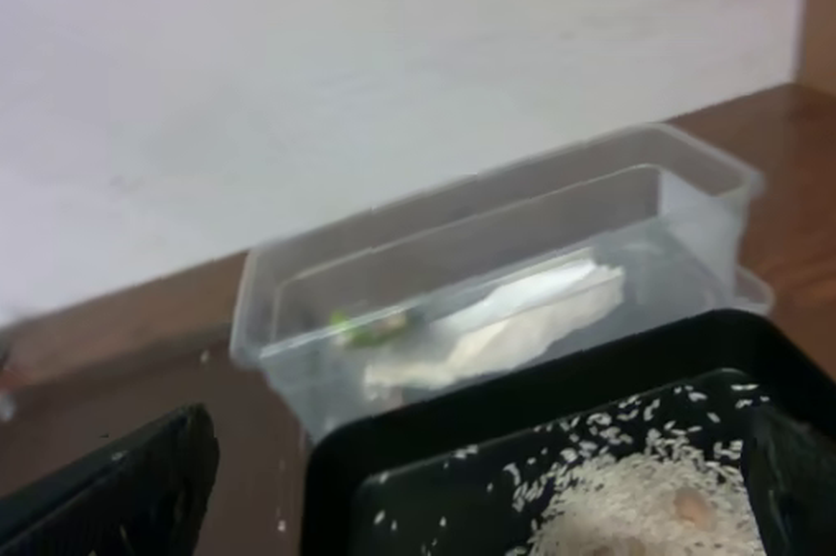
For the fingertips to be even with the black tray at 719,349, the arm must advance 19.9 cm.
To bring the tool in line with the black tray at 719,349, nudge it right.
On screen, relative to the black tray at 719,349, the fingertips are lower.
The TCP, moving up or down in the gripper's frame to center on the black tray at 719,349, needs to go 11.4 cm down.
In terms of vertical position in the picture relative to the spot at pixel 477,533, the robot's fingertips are further up.
